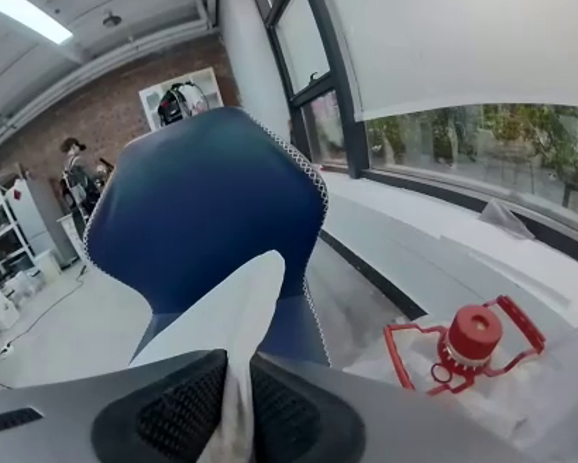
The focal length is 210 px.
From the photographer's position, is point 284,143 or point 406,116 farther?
point 406,116

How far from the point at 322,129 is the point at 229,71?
193.3 cm

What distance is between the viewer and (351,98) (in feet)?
4.166

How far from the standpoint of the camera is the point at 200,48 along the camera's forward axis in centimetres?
244.2

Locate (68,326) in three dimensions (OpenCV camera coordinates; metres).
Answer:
(-1.682, 0.752, 1.009)

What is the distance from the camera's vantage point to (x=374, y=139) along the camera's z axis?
1356 millimetres

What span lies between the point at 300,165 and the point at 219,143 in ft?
0.482

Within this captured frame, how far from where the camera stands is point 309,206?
334 millimetres

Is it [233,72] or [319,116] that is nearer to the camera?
[319,116]

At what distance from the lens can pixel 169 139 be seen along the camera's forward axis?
1.127ft

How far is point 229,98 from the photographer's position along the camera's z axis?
2821mm

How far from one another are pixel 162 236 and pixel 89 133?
3649 millimetres

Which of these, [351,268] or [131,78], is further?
[131,78]

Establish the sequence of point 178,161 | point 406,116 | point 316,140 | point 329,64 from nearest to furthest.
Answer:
point 178,161
point 406,116
point 329,64
point 316,140

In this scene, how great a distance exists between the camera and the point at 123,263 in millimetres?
343

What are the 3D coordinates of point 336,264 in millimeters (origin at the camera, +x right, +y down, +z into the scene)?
(298, 204, 1351)

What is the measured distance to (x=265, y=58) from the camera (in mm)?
1876

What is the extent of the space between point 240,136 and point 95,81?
3.804 m

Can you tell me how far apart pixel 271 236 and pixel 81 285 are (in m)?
2.588

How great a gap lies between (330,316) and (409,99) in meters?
1.127

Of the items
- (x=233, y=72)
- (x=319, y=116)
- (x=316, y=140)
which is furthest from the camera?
(x=233, y=72)

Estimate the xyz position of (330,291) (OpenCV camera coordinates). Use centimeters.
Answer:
(22.9, 31.8, 114.4)

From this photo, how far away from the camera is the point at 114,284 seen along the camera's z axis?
5.040 ft
